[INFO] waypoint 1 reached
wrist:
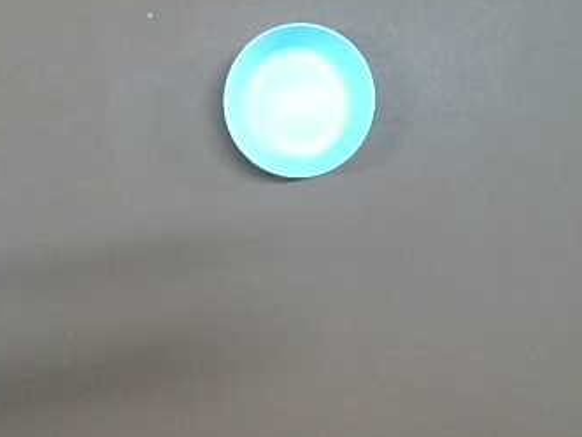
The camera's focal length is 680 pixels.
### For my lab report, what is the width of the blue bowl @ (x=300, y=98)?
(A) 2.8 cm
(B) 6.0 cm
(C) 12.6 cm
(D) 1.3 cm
(C) 12.6 cm

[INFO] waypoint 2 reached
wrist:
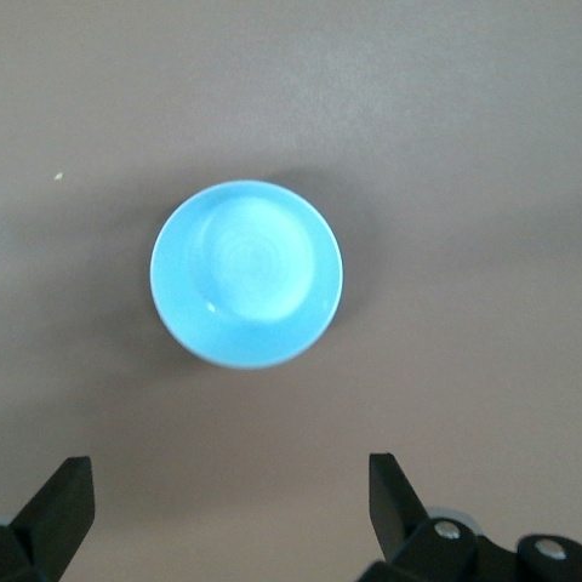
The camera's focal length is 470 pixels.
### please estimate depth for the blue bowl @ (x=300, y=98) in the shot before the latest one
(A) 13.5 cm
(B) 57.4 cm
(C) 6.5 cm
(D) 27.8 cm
(B) 57.4 cm

